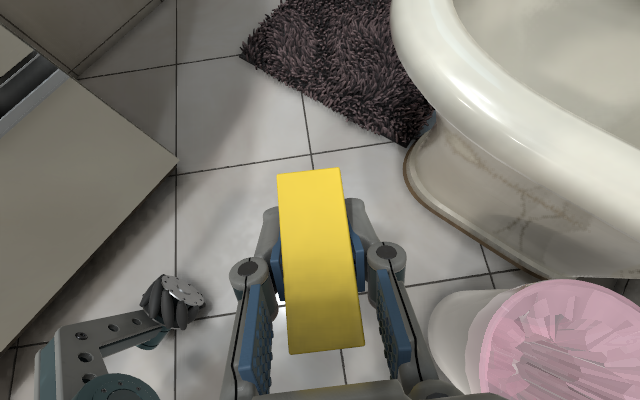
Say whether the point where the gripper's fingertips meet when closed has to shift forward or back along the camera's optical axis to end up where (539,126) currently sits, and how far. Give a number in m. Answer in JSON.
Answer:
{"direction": "forward", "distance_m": 0.094}

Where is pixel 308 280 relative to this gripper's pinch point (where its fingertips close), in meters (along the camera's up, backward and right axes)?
(-0.012, 0.036, -0.003)

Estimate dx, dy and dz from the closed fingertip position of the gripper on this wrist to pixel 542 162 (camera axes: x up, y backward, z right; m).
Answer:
(0.052, -0.095, 0.198)

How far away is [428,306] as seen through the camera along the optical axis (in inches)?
21.76

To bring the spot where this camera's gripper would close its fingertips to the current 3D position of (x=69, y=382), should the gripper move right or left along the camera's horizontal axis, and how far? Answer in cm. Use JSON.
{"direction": "left", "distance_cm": 26.9}

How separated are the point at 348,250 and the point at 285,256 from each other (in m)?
0.025

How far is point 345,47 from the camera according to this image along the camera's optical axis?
0.722m

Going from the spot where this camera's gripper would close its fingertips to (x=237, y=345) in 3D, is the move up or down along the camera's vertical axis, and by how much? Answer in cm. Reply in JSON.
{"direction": "down", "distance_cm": 2.3}

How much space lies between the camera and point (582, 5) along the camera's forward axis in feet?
1.171

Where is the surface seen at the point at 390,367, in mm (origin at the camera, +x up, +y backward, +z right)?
(-53, -83, 22)

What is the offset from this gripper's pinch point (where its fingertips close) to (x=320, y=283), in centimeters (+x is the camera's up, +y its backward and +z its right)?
(-1.3, 3.6, 0.2)

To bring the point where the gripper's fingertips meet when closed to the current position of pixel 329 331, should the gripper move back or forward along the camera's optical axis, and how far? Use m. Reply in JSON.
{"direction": "back", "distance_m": 0.041}

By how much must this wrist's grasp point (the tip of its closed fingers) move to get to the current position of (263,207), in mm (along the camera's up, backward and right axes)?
(1, -491, -134)

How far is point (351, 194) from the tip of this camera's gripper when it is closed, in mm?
498

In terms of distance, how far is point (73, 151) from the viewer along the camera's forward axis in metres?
0.355

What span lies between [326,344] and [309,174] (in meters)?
0.065

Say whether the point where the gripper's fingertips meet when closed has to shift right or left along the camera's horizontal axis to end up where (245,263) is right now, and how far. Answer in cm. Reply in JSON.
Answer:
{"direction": "left", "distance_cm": 2.7}

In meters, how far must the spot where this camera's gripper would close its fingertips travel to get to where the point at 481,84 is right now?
0.226

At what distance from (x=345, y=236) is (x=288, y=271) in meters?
0.026

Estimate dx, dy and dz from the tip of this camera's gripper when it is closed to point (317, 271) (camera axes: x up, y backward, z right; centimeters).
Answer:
(-0.9, 3.5, 0.1)
